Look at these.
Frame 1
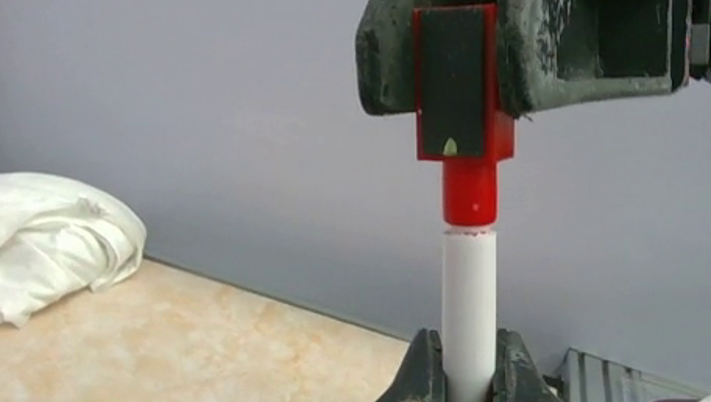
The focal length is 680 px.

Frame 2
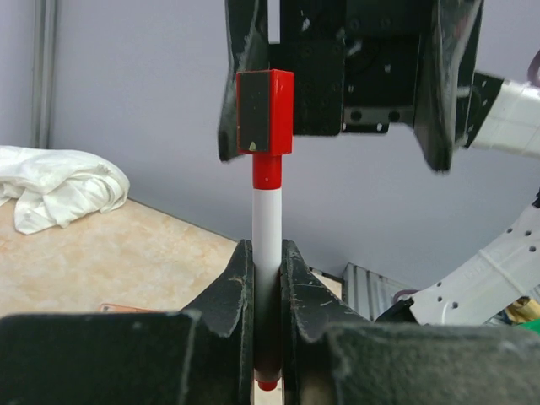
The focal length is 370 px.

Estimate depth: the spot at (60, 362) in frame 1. Along the camera's viewing axis, the spot at (60, 362) in frame 1 is 60.0cm out.
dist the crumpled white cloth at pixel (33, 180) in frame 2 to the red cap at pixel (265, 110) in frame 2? The red cap at pixel (265, 110) in frame 2 lies at a distance from the crumpled white cloth at pixel (33, 180) in frame 2 of about 64.5cm.
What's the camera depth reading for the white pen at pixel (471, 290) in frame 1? The distance from the camera to the white pen at pixel (471, 290) in frame 1 is 11.1cm.
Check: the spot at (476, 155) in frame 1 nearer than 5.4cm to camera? No.
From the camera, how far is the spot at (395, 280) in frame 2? From where the picture was taken, the spot at (395, 280) in frame 2 is about 79.9cm away.
